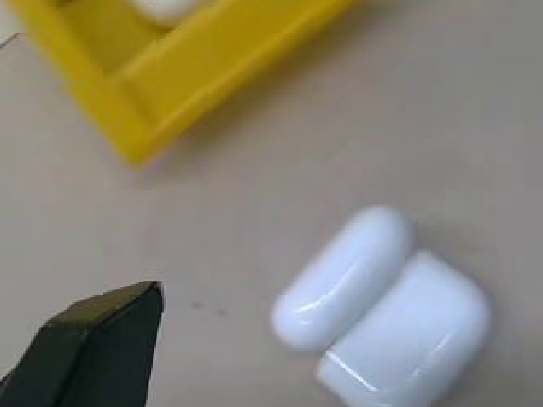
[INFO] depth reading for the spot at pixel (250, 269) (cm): 20.5
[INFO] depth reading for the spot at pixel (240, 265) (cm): 20.6
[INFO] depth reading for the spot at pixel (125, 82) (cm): 20.2
